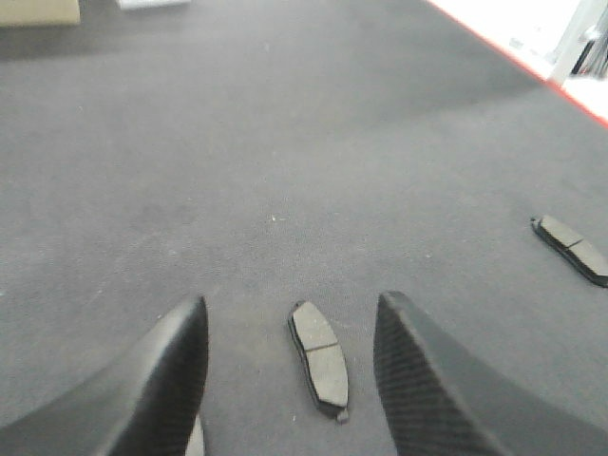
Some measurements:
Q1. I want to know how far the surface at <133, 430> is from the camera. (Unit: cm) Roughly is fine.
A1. 7

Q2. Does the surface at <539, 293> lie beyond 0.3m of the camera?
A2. Yep

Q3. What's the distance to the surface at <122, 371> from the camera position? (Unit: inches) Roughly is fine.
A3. 3

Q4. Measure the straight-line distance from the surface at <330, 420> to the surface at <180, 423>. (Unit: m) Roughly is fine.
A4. 0.33

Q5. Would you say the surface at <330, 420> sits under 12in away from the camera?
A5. Nope

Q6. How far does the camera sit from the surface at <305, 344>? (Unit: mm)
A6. 423

